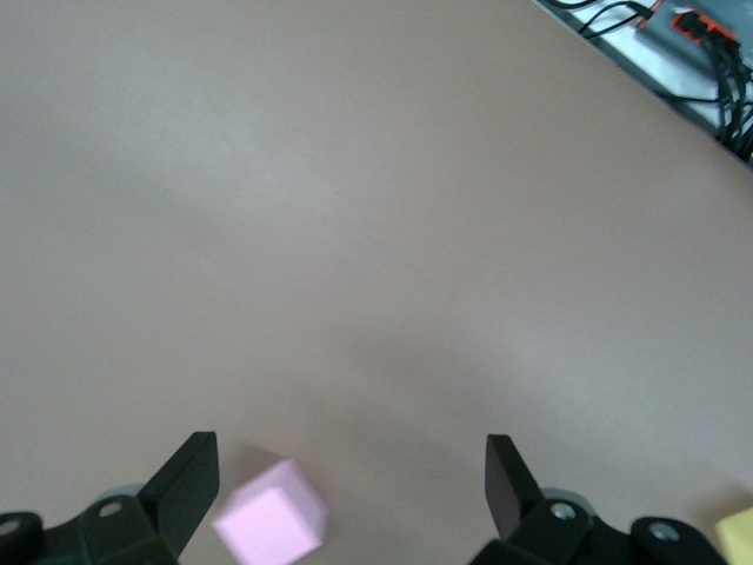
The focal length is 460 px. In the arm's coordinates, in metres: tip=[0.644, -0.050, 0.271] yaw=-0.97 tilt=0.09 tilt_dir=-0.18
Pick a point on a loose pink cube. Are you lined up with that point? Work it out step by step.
Loose pink cube: at (270, 518)
Spot straight below the gripper: (352, 345)
Offset right in the picture ≈ -0.073 m
Offset up in the picture ≈ -0.138 m
Picture right, in the arm's axes = (cos(yaw), sin(yaw)) = (cos(-0.97), sin(-0.97)) = (0.565, -0.825)
Picture up, in the arm's axes = (-sin(yaw), cos(yaw)) = (0.825, 0.565)
Move = offset right × picture right + offset up × picture up = -0.073 × (0.565, -0.825) + (-0.138) × (0.825, 0.565) = (-0.155, -0.018) m
New position = tip + move = (0.644, -0.050) + (-0.155, -0.018) = (0.489, -0.068) m
Distance to move = √((-0.155)² + (-0.018)²) = 0.156 m
Lined up (within 0.02 m)? 0.156 ≥ 0.02, so no
